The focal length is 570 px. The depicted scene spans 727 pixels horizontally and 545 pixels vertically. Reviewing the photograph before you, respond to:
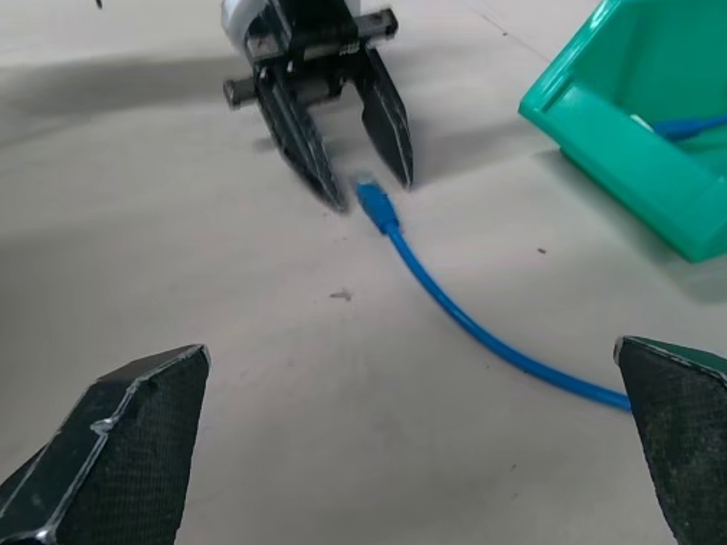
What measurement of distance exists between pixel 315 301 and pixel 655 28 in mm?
200

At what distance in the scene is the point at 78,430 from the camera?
0.217ft

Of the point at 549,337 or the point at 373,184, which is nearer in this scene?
the point at 549,337

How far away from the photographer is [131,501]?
6.9 centimetres

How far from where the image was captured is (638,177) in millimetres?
238

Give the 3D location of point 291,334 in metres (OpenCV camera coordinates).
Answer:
(-0.026, 0.023, 0.206)

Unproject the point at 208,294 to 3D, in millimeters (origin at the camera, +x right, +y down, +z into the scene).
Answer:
(-60, 9, 221)

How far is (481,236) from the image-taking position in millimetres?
246

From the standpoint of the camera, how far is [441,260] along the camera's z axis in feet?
0.77

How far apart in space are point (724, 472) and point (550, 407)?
0.11 m

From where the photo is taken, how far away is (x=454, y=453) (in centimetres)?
17.0

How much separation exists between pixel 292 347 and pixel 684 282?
156 millimetres

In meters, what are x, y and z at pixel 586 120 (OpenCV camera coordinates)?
(0.100, -0.068, 0.256)

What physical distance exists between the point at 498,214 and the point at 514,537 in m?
0.15

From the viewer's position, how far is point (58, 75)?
36.2 cm

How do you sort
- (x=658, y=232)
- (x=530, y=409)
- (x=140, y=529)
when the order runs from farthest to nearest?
(x=658, y=232) → (x=530, y=409) → (x=140, y=529)

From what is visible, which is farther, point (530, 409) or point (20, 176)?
point (20, 176)

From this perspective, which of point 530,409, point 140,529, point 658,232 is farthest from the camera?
point 658,232

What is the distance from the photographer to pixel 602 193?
269 mm

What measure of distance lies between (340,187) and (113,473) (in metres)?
0.22

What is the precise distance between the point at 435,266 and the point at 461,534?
0.360 feet

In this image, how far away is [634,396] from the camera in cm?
9.5

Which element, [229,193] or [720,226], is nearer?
[720,226]
